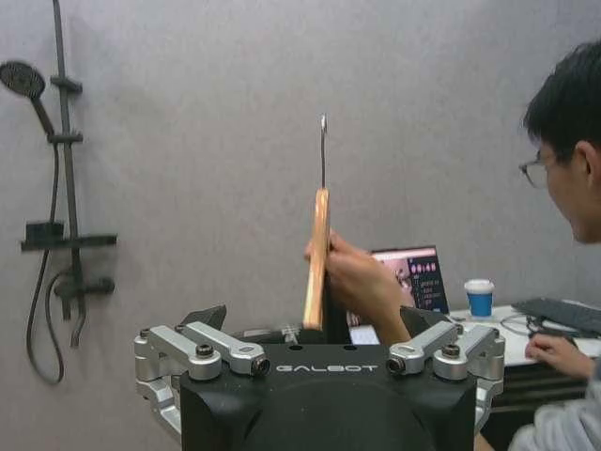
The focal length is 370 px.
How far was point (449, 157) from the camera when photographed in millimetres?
1378

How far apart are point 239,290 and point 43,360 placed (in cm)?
75.3

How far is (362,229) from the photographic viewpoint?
1367mm

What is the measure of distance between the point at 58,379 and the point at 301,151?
1188 millimetres

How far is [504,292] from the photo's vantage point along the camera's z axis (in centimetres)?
138.9

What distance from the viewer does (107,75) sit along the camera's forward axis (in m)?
1.336

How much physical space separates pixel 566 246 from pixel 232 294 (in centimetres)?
128.0

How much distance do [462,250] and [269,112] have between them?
0.885 metres

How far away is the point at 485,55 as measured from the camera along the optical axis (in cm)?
138.1

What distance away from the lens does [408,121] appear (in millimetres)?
1372

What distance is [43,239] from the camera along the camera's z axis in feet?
3.961

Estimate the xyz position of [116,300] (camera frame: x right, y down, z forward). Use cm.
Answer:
(-65.4, 26.3, 133.6)

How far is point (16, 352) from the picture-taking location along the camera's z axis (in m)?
1.322

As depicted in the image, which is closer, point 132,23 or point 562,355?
point 562,355

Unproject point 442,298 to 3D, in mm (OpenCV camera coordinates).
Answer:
(468, 225, 1174)

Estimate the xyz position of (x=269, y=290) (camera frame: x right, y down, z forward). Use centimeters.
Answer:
(-10.0, 23.1, 135.5)

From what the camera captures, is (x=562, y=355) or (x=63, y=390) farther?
(x=63, y=390)

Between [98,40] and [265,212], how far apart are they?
34.52 inches

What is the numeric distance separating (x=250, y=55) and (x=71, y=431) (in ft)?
4.990

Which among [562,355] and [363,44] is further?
[363,44]

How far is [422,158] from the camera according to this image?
137.4 cm
